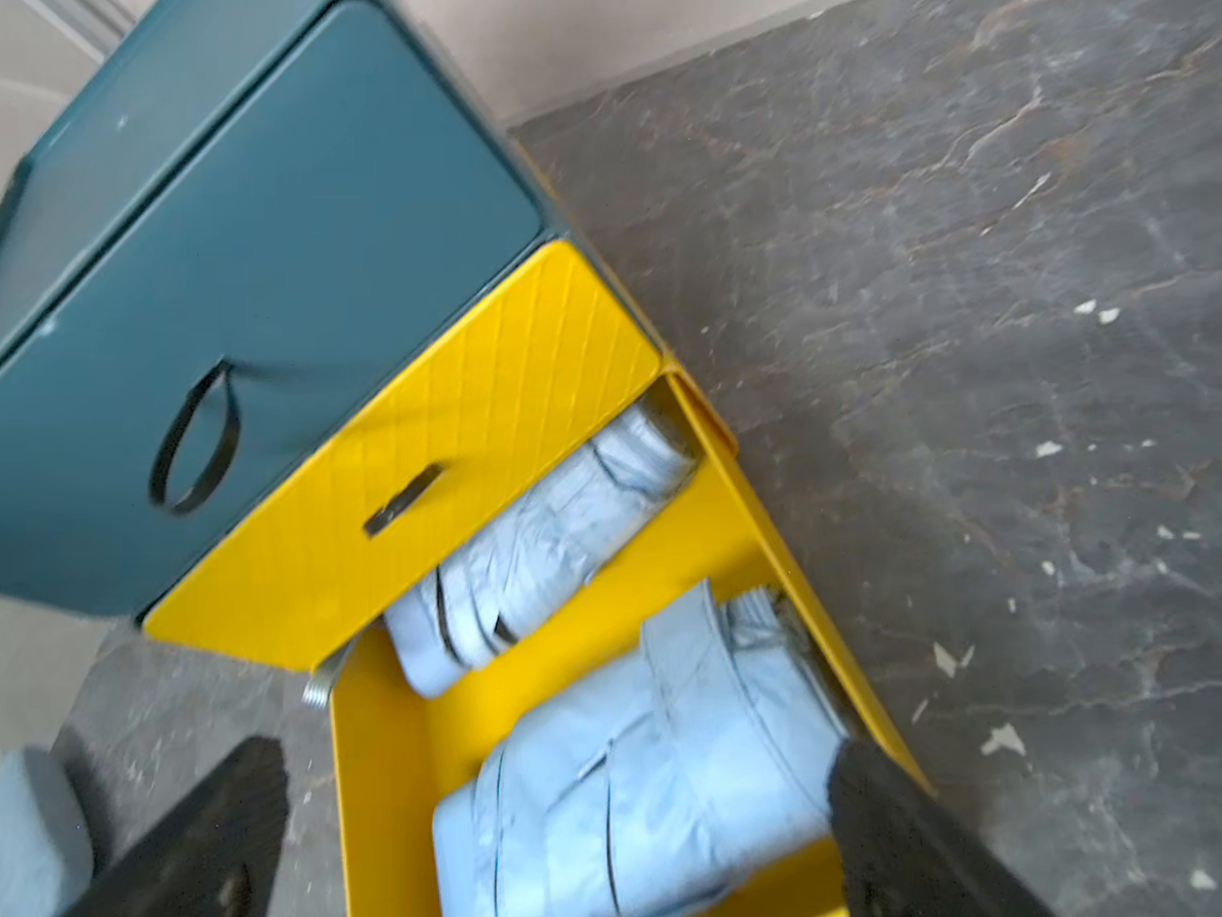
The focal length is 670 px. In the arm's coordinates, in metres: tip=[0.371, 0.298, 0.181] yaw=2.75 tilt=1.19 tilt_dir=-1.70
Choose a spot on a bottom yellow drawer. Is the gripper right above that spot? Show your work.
Bottom yellow drawer: pixel (412, 746)
Where the gripper would land: (822, 846)
Gap right in the image ≈ -0.174 m
Gap up in the image ≈ 0.042 m
Image right, in the arm's axes = (cos(yaw), sin(yaw)) = (cos(2.75), sin(2.75)) = (-0.924, 0.382)
Image up, in the arm's axes = (-sin(yaw), cos(yaw)) = (-0.382, -0.924)
Move = gap right × image right + gap up × image up = -0.174 × (-0.924, 0.382) + 0.042 × (-0.382, -0.924) = (0.145, -0.105) m
Goal = tip + move = (0.371, 0.298) + (0.145, -0.105) = (0.516, 0.193) m
Length of the move = √(0.145² + (-0.105)²) = 0.179 m
Lined up (within 0.02 m)? 0.179 ≥ 0.02, so no
